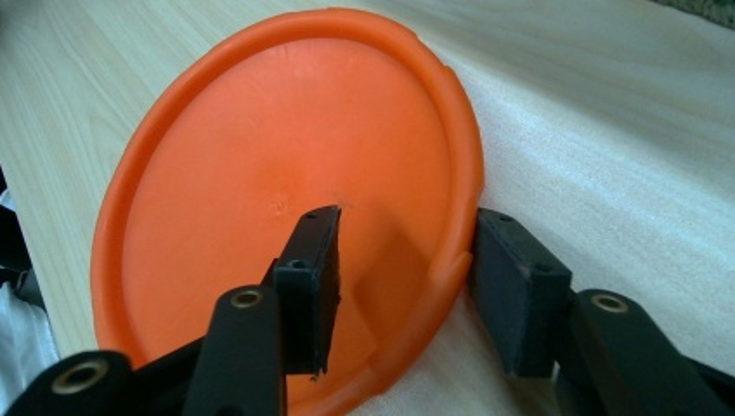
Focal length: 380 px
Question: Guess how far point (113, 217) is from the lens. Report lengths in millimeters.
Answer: Estimated at 150 millimeters.

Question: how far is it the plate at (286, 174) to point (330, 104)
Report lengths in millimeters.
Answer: Roughly 29 millimeters in a straight line.

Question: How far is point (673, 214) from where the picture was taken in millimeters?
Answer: Roughly 98 millimeters from the viewpoint.

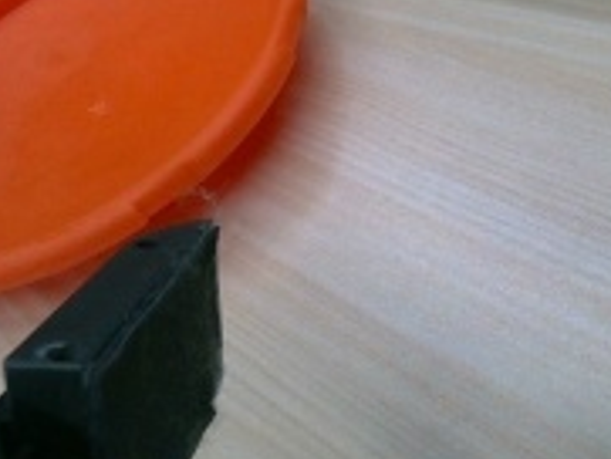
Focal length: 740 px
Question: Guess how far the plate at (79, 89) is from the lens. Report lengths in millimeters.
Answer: Estimated at 247 millimeters.

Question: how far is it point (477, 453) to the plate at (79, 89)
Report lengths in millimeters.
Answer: Roughly 176 millimeters in a straight line.

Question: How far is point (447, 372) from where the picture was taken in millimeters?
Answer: Roughly 147 millimeters from the viewpoint.

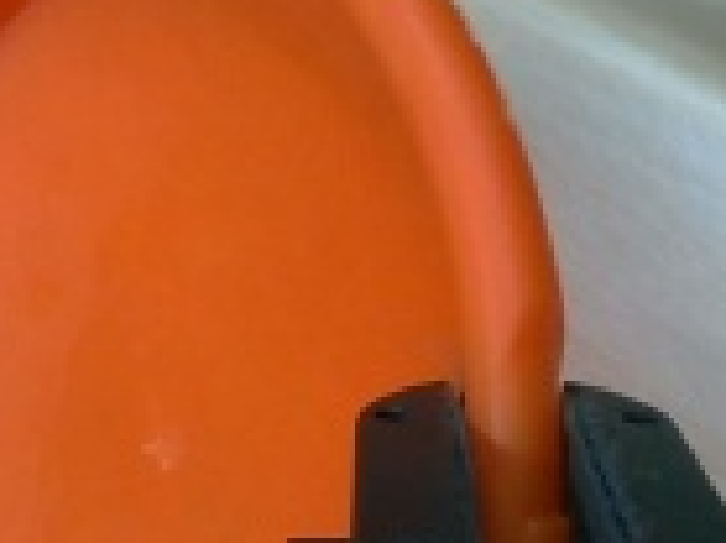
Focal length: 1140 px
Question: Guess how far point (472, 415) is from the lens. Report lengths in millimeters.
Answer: Estimated at 93 millimeters.

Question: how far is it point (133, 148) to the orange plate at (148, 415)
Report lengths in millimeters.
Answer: Roughly 38 millimeters in a straight line.

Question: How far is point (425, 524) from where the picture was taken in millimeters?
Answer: Roughly 77 millimeters from the viewpoint.

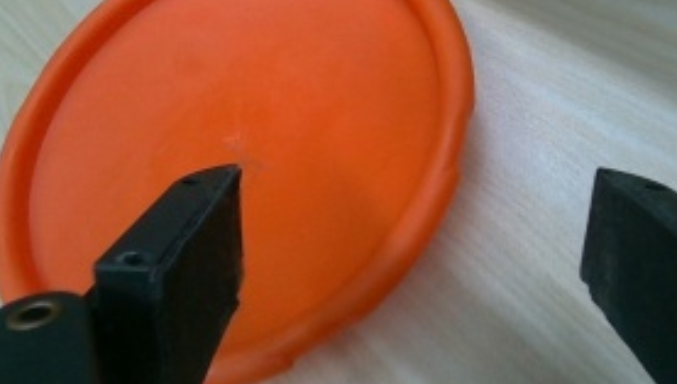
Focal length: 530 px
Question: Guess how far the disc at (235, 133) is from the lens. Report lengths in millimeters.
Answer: Estimated at 169 millimeters.

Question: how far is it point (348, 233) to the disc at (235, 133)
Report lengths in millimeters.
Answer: Roughly 52 millimeters in a straight line.

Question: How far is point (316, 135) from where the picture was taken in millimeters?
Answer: Roughly 158 millimeters from the viewpoint.

